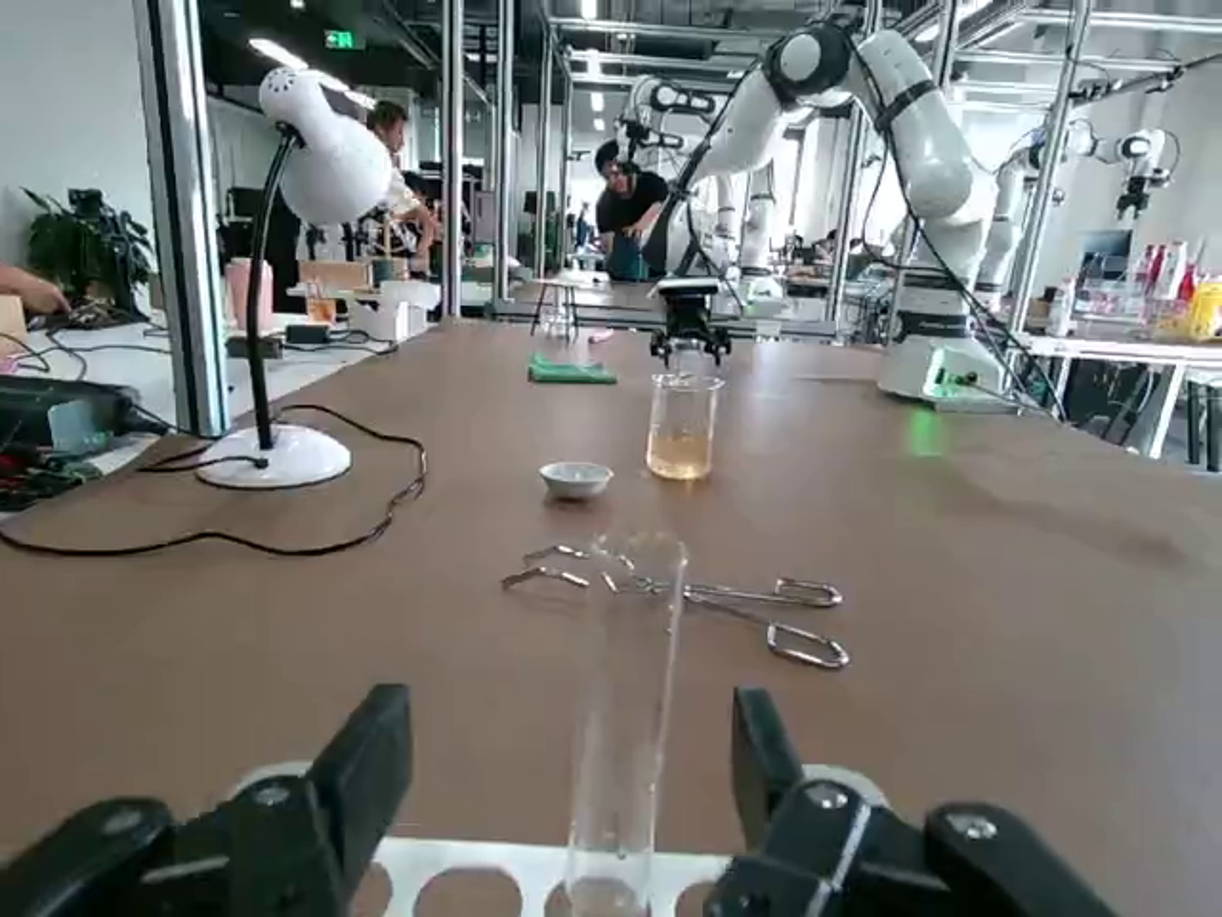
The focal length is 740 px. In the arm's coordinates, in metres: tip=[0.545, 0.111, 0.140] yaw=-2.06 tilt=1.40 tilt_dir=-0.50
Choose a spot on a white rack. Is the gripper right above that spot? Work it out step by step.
White rack: pixel (478, 881)
Spot straight below the gripper: (574, 709)
Gap right in the picture: about -0.021 m
Gap up in the picture: about -0.003 m
Picture right, in the arm's axes = (cos(yaw), sin(yaw)) = (cos(-2.06), sin(-2.06)) = (-0.470, -0.883)
Picture up, in the arm's axes = (-sin(yaw), cos(yaw)) = (0.883, -0.470)
Move = gap right * picture right + gap up * picture up = -0.021 * (-0.470, -0.883) + (-0.003) * (0.883, -0.470) = (0.007, 0.020) m
New position = tip + move = (0.545, 0.111) + (0.007, 0.020) = (0.552, 0.131) m
Length of the move = sqrt(0.007^2 + 0.020^2) = 0.021 m
Lined up (within 0.02 m)? 0.021 >= 0.02, so no
